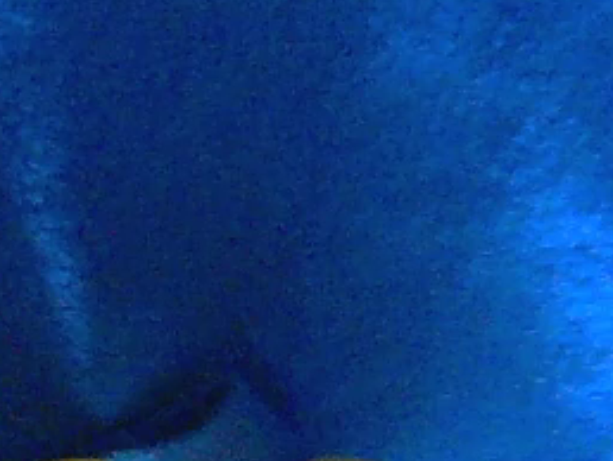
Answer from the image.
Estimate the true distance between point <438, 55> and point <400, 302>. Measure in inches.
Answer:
Roughly 1 inch in a straight line.
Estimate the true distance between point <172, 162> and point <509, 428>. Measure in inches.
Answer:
Roughly 2 inches in a straight line.
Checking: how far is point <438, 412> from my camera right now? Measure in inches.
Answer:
About 4 inches from the camera.
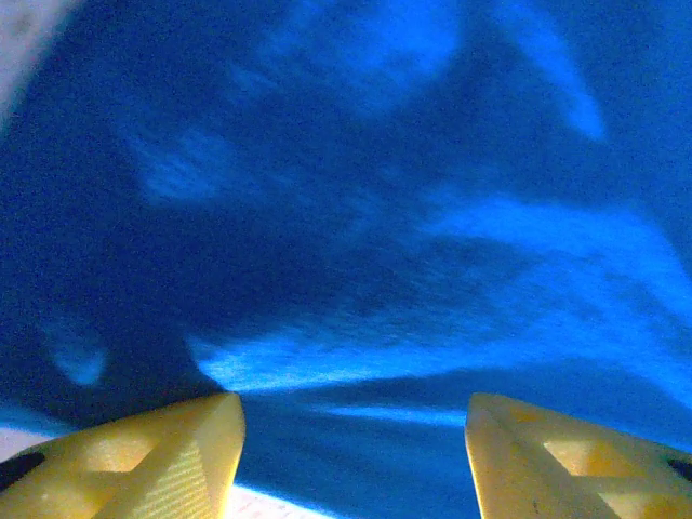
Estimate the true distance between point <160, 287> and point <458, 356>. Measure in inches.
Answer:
Roughly 3 inches in a straight line.
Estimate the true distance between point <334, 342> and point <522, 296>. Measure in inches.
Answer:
Roughly 2 inches in a straight line.
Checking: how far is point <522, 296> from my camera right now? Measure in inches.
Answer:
About 4 inches from the camera.
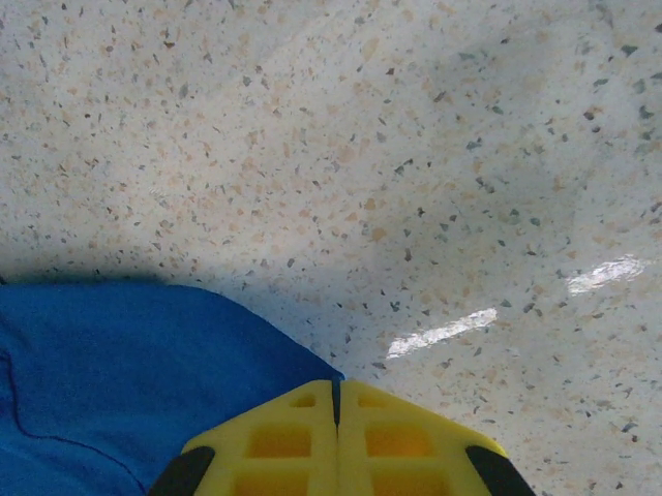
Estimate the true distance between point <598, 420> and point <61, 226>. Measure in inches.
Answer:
Roughly 7 inches in a straight line.
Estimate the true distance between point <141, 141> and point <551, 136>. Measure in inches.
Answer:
Roughly 5 inches in a straight line.
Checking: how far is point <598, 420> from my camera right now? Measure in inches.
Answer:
About 4 inches from the camera.
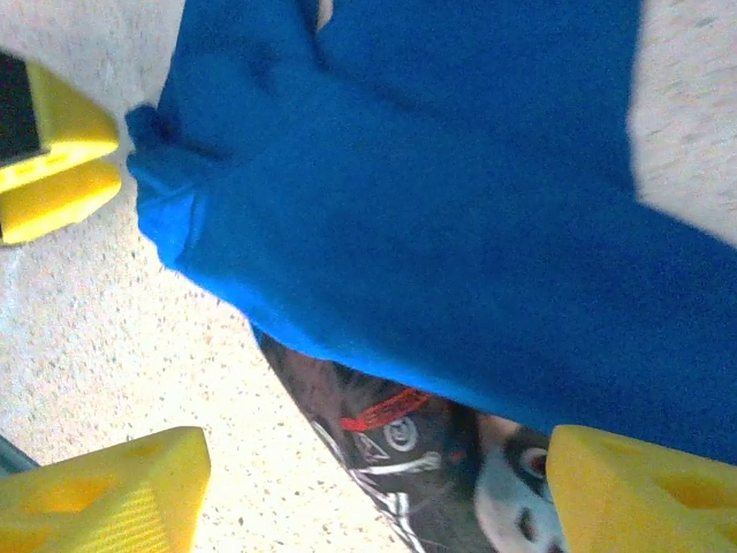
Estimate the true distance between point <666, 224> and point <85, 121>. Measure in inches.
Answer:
Roughly 9 inches in a straight line.
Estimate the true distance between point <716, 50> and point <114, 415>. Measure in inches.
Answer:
Roughly 15 inches in a straight line.
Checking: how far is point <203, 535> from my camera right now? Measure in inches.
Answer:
About 11 inches from the camera.
